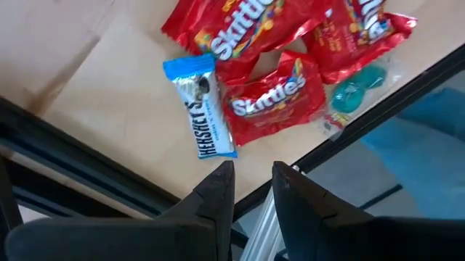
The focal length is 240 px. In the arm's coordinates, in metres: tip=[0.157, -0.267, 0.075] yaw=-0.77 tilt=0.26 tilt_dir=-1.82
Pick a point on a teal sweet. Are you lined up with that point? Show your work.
Teal sweet: pixel (356, 90)
Spot straight below the gripper: (235, 106)
Offset right in the image ~ 0.095 m
Offset up in the image ~ 0.004 m
Image right, in the arm's axes = (cos(yaw), sin(yaw)) = (cos(-0.77), sin(-0.77)) = (0.718, -0.696)
Image up, in the arm's axes = (-sin(yaw), cos(yaw)) = (0.696, 0.718)
Move = offset right * image right + offset up * image up = 0.095 * (0.718, -0.696) + 0.004 * (0.696, 0.718) = (0.071, -0.063) m
New position = tip + move = (0.157, -0.267) + (0.071, -0.063) = (0.228, -0.330) m
Distance to move = sqrt(0.071**2 + (-0.063)**2) = 0.095 m
Lined up (within 0.02 m)? 0.095 >= 0.02, so no
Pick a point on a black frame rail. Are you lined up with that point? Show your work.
Black frame rail: pixel (67, 172)
Spot straight below the gripper: (235, 106)
Offset right in the image ~ -0.135 m
Offset up in the image ~ -0.052 m
Image right, in the arm's axes = (cos(yaw), sin(yaw)) = (cos(-0.77), sin(-0.77)) = (0.718, -0.696)
Image up, in the arm's axes = (-sin(yaw), cos(yaw)) = (0.696, 0.718)
Move = offset right * image right + offset up * image up = -0.135 * (0.718, -0.696) + (-0.052) * (0.696, 0.718) = (-0.133, 0.057) m
New position = tip + move = (0.157, -0.267) + (-0.133, 0.057) = (0.024, -0.210) m
Distance to move = sqrt((-0.133)**2 + 0.057**2) = 0.145 m
Lined up (within 0.02 m)? 0.145 >= 0.02, so no
